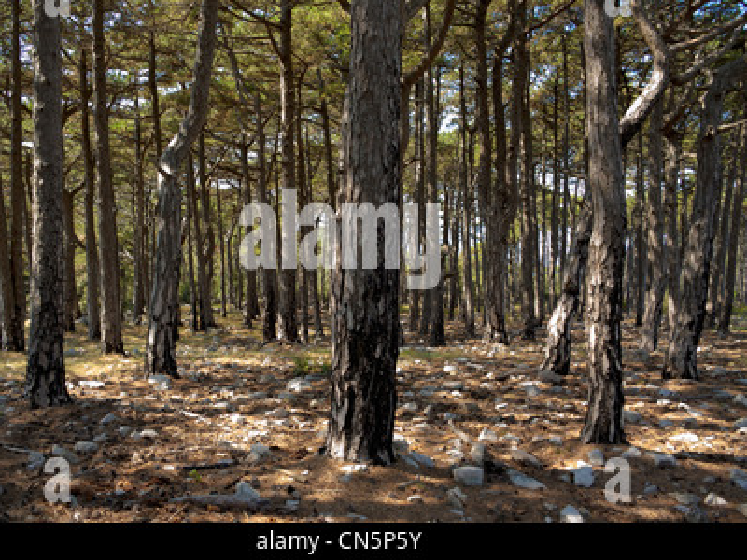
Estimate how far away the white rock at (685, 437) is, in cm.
443.0
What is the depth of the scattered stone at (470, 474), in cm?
353.5
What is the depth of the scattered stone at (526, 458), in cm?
399.4
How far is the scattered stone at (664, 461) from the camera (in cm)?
389.3
